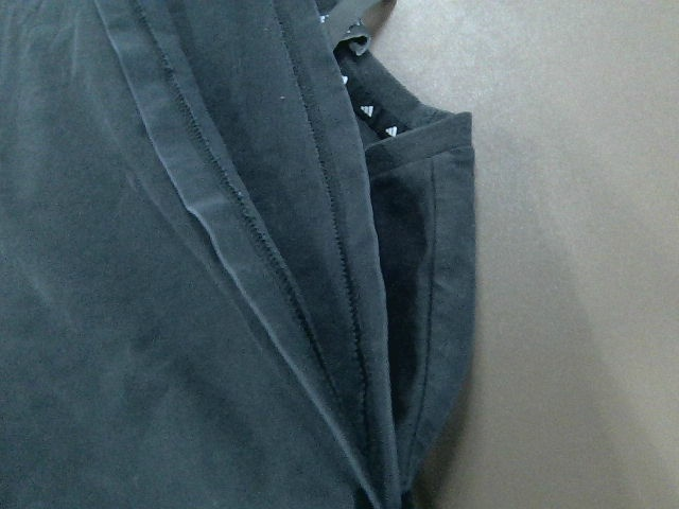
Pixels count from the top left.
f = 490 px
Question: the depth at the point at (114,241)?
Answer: Around 25.1 cm.

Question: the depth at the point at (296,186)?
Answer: Around 22.1 cm.

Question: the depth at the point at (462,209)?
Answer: Around 21.4 cm.

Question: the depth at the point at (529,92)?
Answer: Around 21.8 cm.

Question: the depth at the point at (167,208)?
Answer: Around 24.2 cm.

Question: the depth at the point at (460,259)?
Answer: Around 20.8 cm.

